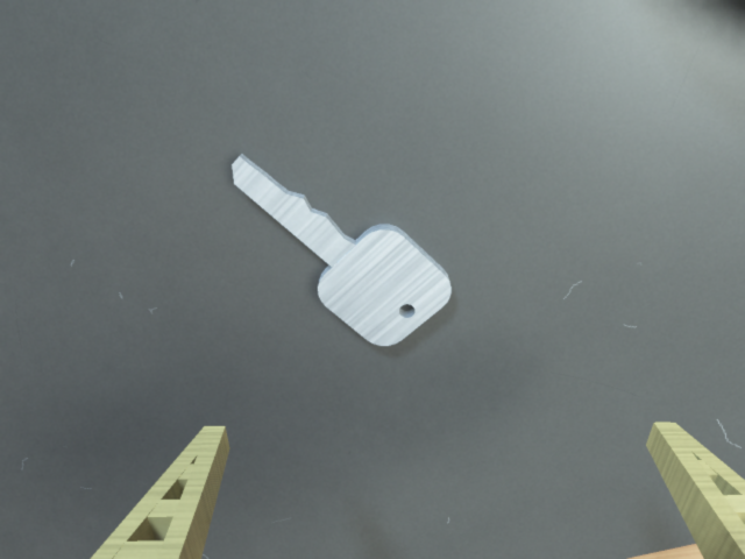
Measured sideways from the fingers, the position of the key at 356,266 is 0.7 in left.
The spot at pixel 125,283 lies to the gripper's left.
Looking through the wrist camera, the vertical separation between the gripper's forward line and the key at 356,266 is 0.8 in up.
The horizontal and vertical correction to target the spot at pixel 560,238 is 1.2 in right and 1.0 in up.
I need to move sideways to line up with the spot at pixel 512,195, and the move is 0.7 in right.
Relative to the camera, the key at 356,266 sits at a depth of 5.0 in.
